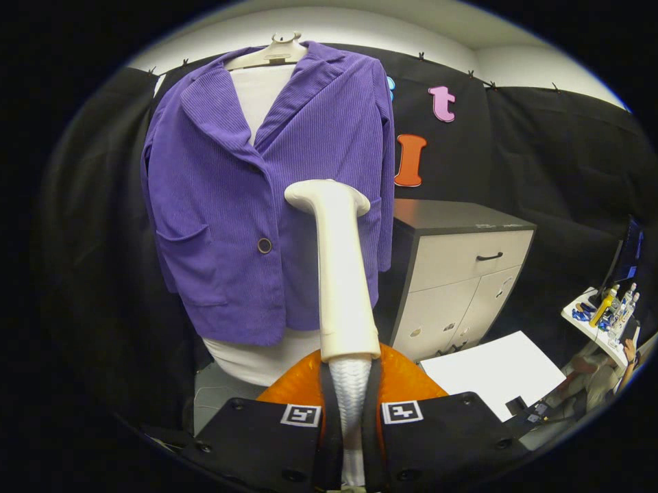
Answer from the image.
**Question:** Please report the distance between the lens and the purple jacket near (238, 206). Answer in mm.
**Answer:** 311 mm

**Question:** How far into the scene is pixel (430, 339), counting from the camera in mm?
**Answer:** 626 mm

**Question:** Compare the depth of pixel (458, 192) and pixel (370, 106). Which is farther?
**Answer:** pixel (458, 192)

**Question:** How far back from the lens is pixel (477, 172) in mm?
**Answer:** 1127 mm

**Question:** Taking 2000 mm as the threshold, is pixel (510, 211) beyond it from the camera?
**Answer:** nope

**Question:** Range to pixel (306, 178) in mm?
**Answer:** 326 mm

